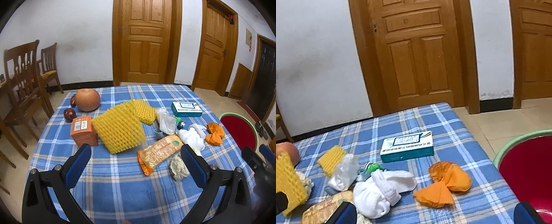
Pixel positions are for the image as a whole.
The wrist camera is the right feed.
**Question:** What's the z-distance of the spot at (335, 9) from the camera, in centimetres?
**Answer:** approximately 134.5 centimetres

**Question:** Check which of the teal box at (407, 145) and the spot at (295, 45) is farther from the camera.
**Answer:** the spot at (295, 45)

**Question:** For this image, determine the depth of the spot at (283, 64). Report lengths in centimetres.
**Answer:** approximately 147.4 centimetres

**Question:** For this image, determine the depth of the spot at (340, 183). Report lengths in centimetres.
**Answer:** approximately 25.0 centimetres

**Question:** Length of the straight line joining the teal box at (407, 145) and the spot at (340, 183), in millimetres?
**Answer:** approximately 133 millimetres

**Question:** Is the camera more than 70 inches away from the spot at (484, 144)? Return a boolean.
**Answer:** false

